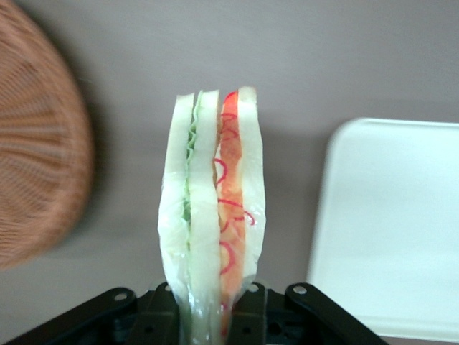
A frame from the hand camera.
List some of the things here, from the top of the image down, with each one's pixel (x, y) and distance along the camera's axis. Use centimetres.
- brown wicker basket: [46, 146]; 29.8 cm
- white plastic tray: [386, 246]; 32.1 cm

